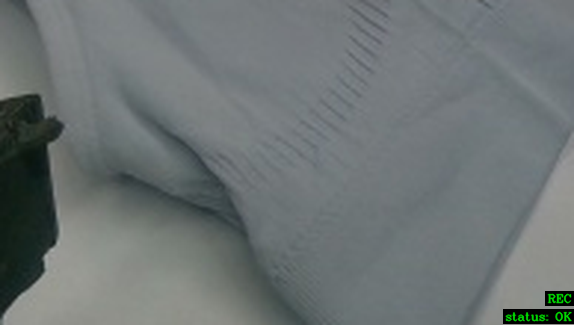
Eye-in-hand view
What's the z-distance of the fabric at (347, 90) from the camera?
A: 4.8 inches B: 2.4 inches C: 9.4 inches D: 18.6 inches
C
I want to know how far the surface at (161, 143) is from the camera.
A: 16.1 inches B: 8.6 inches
B
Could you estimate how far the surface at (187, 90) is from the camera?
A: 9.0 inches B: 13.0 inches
A
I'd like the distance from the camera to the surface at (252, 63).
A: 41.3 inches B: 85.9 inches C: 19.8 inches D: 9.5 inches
D
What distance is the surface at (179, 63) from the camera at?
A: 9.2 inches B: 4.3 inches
A
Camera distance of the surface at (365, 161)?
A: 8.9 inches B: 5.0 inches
A
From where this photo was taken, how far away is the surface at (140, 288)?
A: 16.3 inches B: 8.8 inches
B
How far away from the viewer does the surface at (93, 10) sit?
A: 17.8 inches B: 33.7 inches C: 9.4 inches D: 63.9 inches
C
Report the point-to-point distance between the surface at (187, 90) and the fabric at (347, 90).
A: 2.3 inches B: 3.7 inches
A
